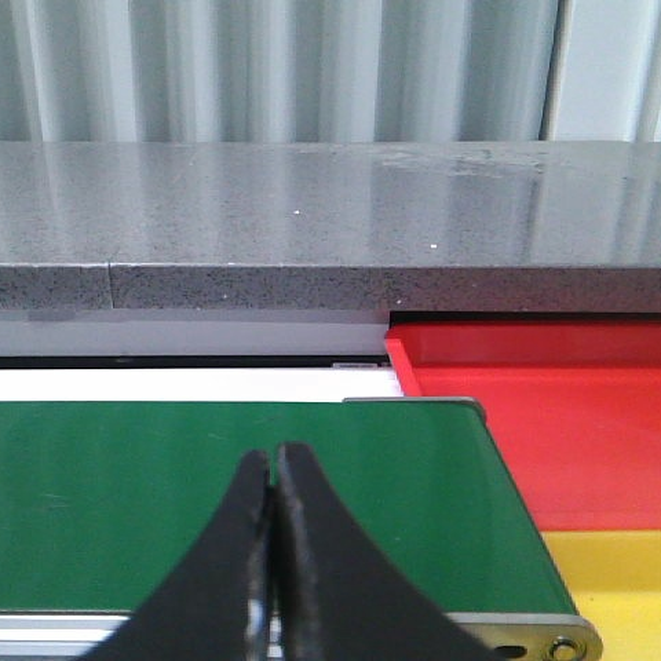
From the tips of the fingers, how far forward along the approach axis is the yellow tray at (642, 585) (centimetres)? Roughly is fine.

Around 16 centimetres.

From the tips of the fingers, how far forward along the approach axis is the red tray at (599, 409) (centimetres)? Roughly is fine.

Around 33 centimetres.

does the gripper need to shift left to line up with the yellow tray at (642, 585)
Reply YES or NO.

NO.

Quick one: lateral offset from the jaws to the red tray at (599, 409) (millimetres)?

Right 237 millimetres.

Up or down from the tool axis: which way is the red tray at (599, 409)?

Down.

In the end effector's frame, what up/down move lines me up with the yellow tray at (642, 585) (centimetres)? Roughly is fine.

Down 17 centimetres.

